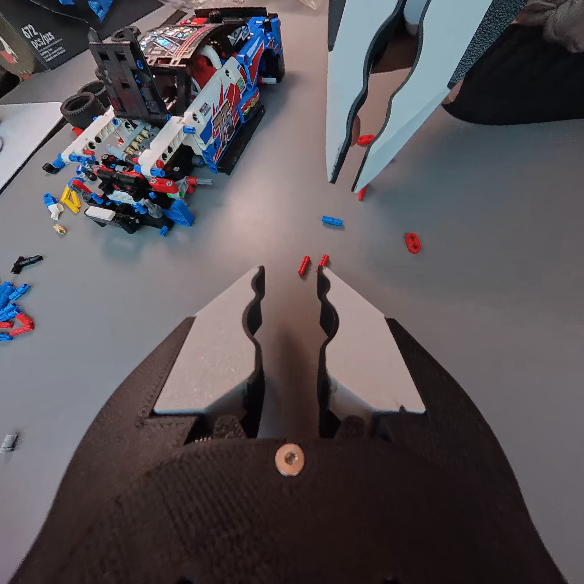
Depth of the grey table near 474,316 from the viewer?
0.151 metres
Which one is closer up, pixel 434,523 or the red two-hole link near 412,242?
Pixel 434,523
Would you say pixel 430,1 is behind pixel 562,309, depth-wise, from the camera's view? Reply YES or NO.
NO
